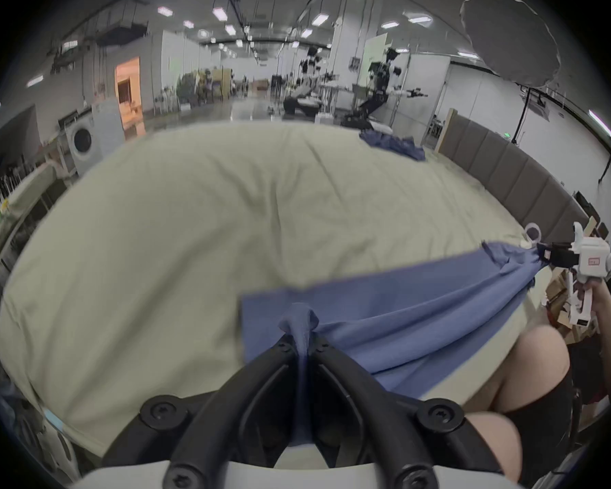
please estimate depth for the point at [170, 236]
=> ~232 millimetres
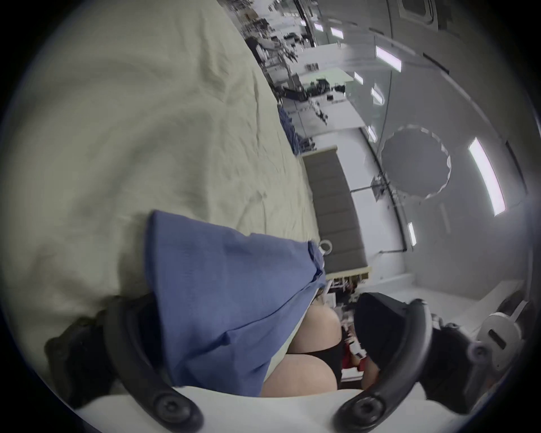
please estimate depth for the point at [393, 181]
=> ~1360 millimetres
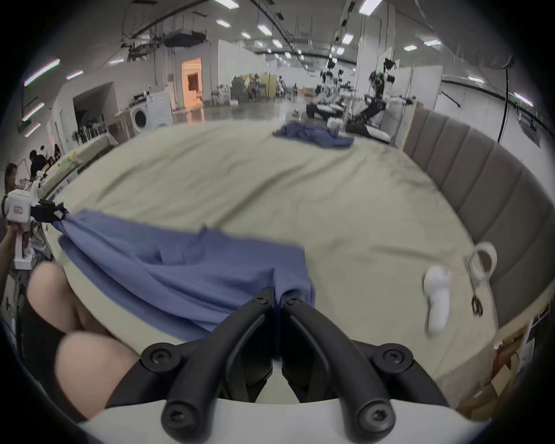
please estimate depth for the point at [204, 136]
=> ~671 millimetres
